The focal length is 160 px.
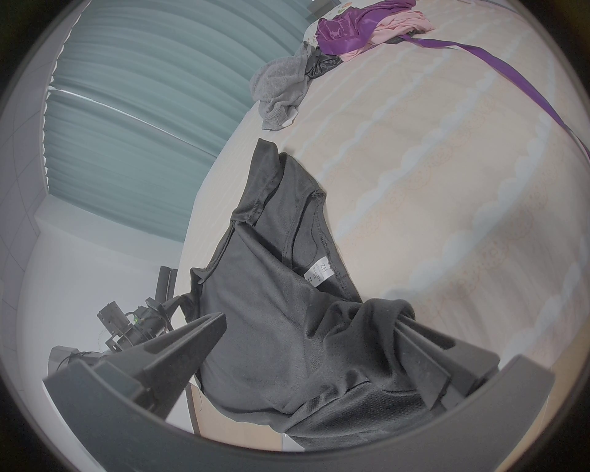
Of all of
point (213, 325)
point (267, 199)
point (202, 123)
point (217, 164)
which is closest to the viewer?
point (213, 325)

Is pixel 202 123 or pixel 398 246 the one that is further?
pixel 202 123

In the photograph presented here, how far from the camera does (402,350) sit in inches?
2.24

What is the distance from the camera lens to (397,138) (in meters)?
0.122

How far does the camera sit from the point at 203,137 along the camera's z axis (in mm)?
1254

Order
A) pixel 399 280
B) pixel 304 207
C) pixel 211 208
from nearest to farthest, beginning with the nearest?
pixel 399 280, pixel 304 207, pixel 211 208

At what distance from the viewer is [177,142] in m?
1.188

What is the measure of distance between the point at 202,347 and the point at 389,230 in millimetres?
144

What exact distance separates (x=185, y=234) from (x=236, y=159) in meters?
2.227

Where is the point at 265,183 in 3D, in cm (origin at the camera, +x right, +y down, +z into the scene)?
(-4.7, -8.2, 24.3)

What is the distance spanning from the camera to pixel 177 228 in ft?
6.737

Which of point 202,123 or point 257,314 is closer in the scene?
point 257,314

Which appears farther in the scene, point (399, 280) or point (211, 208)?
point (211, 208)

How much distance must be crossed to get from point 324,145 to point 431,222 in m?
0.167

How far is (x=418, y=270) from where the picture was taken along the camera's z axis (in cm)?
8.9

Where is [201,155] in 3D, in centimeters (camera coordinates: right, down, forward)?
(-96.5, -82.6, 139.0)

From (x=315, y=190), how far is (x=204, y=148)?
1.712 meters

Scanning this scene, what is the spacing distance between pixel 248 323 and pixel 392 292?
18.5 centimetres

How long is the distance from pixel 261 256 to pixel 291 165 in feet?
0.458

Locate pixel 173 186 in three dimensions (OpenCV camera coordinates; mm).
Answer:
(-1419, -585, 1537)

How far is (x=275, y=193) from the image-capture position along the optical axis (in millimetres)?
243

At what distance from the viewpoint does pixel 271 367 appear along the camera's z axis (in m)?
0.149

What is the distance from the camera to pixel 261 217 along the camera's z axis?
25.7 centimetres
